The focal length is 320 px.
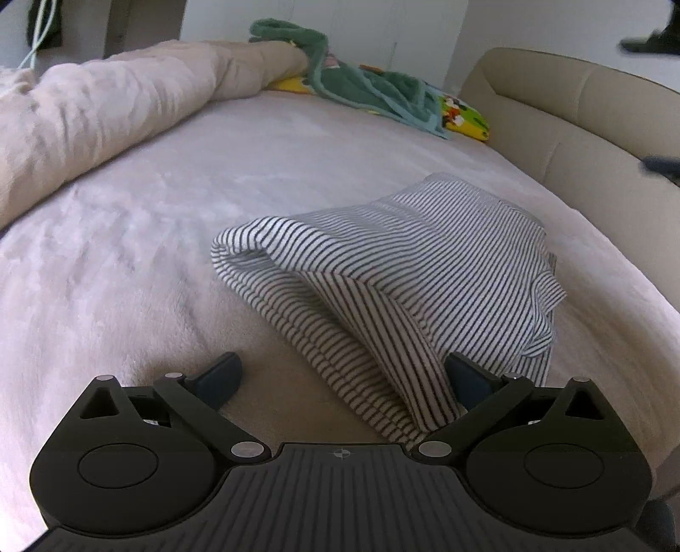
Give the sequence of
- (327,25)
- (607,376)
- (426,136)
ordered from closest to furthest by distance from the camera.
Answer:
(607,376) < (426,136) < (327,25)

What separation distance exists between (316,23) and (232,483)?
2.34 metres

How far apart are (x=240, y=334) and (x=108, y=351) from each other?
7.6 cm

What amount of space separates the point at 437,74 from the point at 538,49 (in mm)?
947

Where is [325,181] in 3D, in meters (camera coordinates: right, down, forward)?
(-0.025, -0.122, 0.373)

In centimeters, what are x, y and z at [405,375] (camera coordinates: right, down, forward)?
(2.6, 4.1, 13.5)

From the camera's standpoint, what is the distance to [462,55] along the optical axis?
1.66 metres

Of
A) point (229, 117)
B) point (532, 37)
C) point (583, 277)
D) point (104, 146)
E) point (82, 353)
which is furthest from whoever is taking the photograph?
point (532, 37)

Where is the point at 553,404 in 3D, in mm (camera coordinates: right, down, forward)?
(57, 33, 70)

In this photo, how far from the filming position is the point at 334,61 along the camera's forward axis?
0.98 metres

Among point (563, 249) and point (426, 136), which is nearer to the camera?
point (563, 249)

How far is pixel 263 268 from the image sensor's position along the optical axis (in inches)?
7.02

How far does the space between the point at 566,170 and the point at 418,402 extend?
1.02 metres

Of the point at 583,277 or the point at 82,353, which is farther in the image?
the point at 583,277

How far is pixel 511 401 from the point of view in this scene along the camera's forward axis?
0.08 metres

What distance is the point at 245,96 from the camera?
0.74 metres

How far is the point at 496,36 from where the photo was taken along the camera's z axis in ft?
4.28

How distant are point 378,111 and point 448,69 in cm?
145.3

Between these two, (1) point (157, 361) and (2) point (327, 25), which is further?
(2) point (327, 25)

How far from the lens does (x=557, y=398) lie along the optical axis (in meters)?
0.07

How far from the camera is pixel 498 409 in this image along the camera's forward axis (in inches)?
2.96

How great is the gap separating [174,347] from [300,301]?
0.239ft

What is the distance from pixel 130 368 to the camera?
128mm
